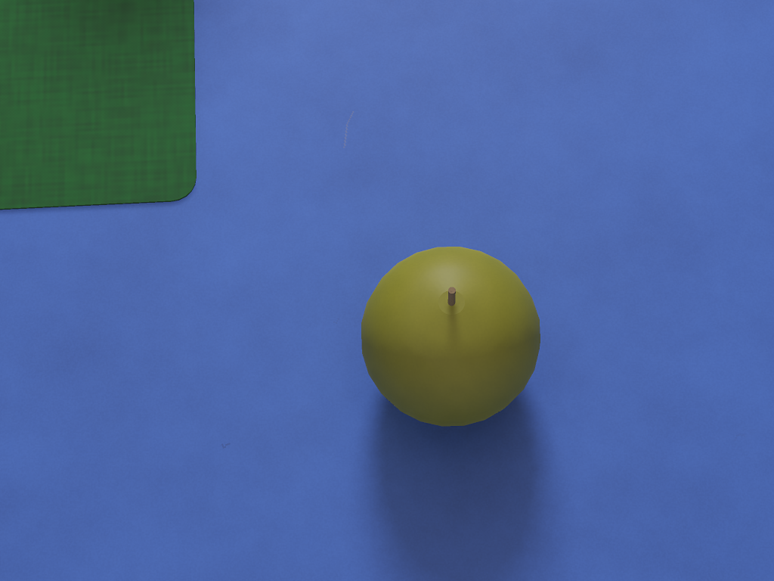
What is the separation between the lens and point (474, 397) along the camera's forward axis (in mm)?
788

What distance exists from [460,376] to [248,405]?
0.09 m

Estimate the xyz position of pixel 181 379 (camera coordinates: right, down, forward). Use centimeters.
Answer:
(-7.5, 3.2, 83.6)

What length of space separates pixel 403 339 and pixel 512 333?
0.04m

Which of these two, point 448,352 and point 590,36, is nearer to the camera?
point 448,352

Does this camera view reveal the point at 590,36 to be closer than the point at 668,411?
No

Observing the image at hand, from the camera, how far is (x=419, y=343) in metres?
0.78

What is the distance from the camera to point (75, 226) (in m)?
0.86

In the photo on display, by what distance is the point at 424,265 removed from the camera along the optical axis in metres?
0.80

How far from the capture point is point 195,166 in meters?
0.87

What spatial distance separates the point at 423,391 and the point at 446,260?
1.82 inches

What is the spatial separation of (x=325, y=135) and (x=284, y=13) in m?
0.06

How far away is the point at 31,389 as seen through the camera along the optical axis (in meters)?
0.84

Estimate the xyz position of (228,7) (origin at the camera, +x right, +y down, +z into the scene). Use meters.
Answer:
(-0.062, -0.111, 0.901)

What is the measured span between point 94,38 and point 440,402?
217mm

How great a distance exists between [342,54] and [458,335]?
0.523 ft

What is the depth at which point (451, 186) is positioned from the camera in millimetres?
867

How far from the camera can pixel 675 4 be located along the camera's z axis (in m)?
0.90

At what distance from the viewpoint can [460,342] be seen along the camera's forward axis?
2.560ft

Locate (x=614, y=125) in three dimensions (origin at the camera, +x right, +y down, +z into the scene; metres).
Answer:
(0.087, -0.063, 0.877)
